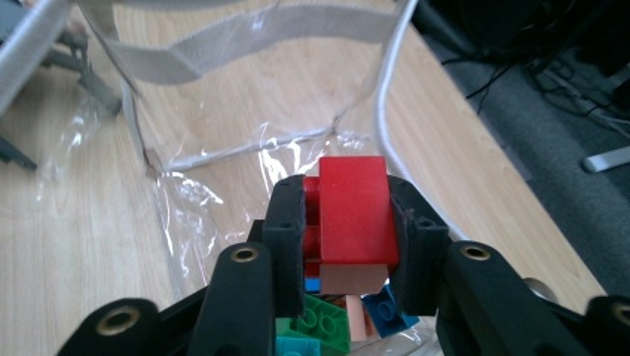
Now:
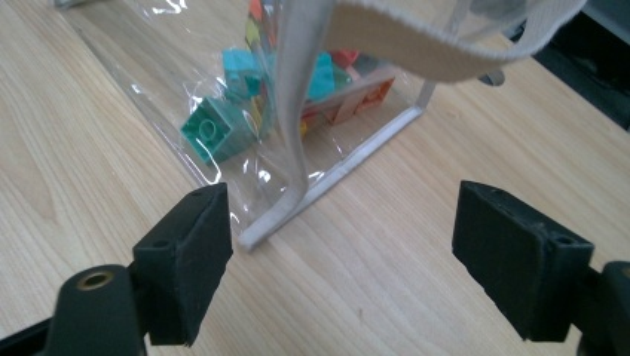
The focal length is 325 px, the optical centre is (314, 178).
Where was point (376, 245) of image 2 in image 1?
out of view
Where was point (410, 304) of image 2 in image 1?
out of view
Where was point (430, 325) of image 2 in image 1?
out of view
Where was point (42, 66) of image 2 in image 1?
[119, 231]
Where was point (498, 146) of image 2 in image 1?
out of view
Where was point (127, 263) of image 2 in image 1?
out of view
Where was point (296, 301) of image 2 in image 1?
out of view
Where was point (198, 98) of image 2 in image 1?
hidden
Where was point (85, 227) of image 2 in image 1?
out of view
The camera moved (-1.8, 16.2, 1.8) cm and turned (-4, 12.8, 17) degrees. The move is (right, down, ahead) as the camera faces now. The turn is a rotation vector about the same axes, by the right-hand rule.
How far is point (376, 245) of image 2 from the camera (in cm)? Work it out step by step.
Same point in image 1: out of view, so can't triangulate
Estimated depth ≈ 22.2 cm
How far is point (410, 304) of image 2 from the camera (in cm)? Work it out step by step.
Same point in image 1: out of view, so can't triangulate
Estimated depth ≈ 20.8 cm
